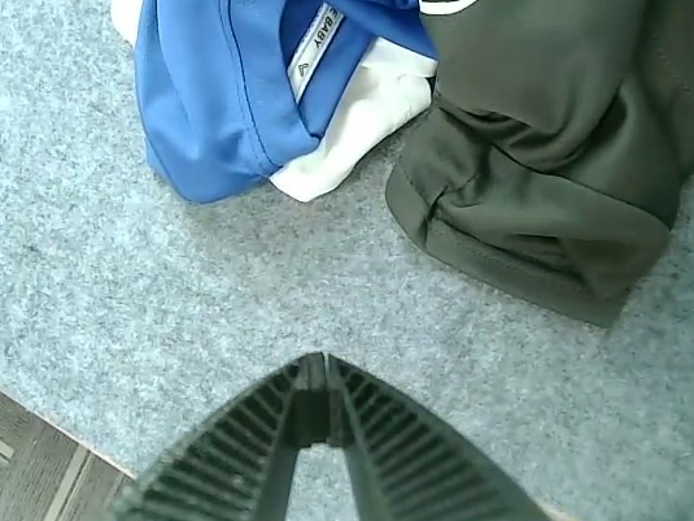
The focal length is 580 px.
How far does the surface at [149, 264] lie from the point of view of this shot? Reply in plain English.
Depth: 11.4 inches.
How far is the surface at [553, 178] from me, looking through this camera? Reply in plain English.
Depth: 8.6 inches.
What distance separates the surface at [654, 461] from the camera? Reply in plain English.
Its depth is about 9.3 inches.
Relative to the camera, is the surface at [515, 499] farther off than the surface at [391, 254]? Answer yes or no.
No.
